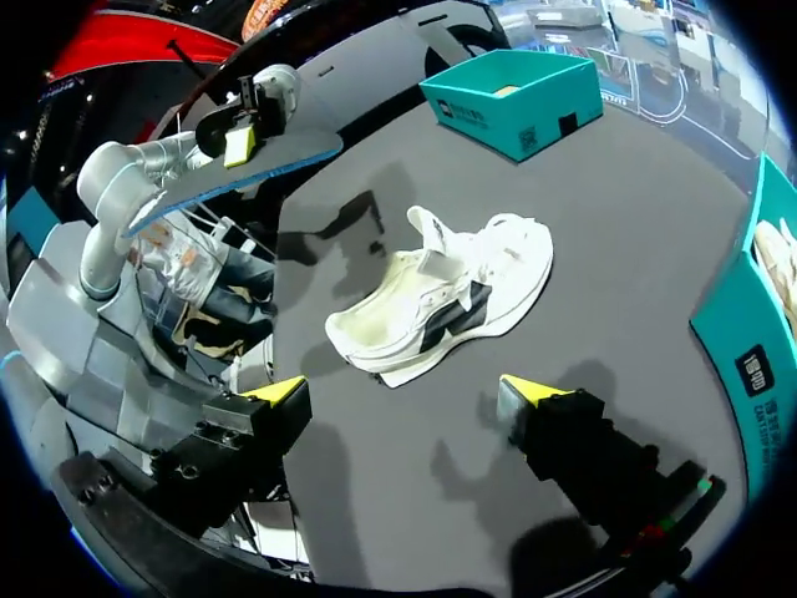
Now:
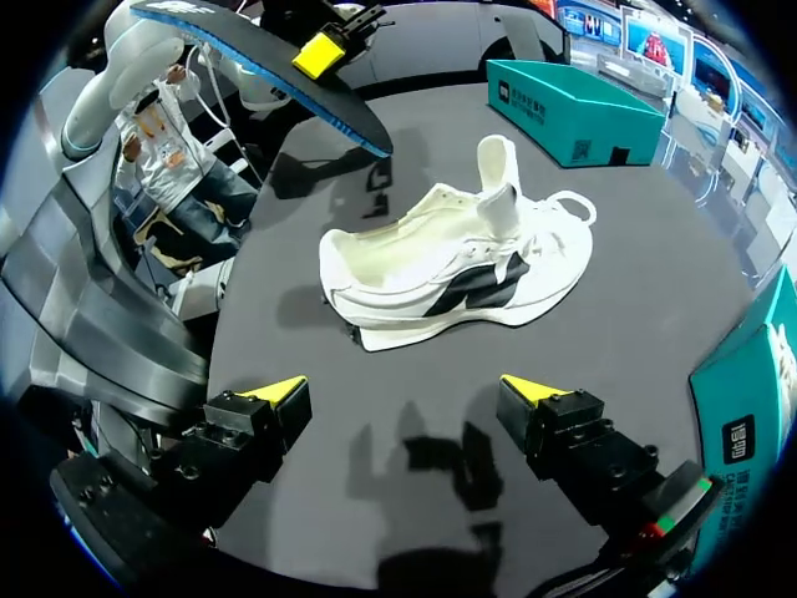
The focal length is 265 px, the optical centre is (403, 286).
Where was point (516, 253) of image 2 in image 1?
[473, 282]
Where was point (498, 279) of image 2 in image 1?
[466, 308]
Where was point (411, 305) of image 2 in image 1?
[407, 349]
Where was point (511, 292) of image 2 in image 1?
[483, 312]
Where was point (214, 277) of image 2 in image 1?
[260, 357]
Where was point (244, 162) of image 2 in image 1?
[252, 242]
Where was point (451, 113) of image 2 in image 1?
[410, 146]
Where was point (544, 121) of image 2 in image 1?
[487, 125]
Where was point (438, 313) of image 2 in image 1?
[431, 347]
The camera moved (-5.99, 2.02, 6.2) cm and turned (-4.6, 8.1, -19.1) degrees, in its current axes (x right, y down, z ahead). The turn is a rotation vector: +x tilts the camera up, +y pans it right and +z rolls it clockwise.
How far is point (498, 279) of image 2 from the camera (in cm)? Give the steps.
Match in image 1: (466, 308)
Lens distortion: small
With the camera's turn undone = (466, 308) rotated by (4.6, -8.1, 19.1) degrees = (421, 300)
Parallax in x = 421 - 498 = -77 px
Pixels from centre = 421 - 403 = 18 px
Depth = (focal length * move right - pixels from centre * move ahead) / parallax = (265 * (-5.99) - 18 * 6.2) / (-77) = (-1587.35 - 111.6) / (-77) = -1698.95 / (-77) = 22.1 cm
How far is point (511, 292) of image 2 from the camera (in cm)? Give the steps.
Match in image 1: (483, 312)
Lens distortion: small
With the camera's turn undone = (483, 312) rotated by (4.6, -8.1, 19.1) degrees = (435, 308)
Parallax in x = 435 - 511 = -76 px
Pixels from centre = 435 - 403 = 32 px
Depth = (focal length * move right - pixels from centre * move ahead) / parallax = (265 * (-5.99) - 32 * 6.2) / (-76) = (-1587.35 - 198.4) / (-76) = -1785.75 / (-76) = 23.5 cm
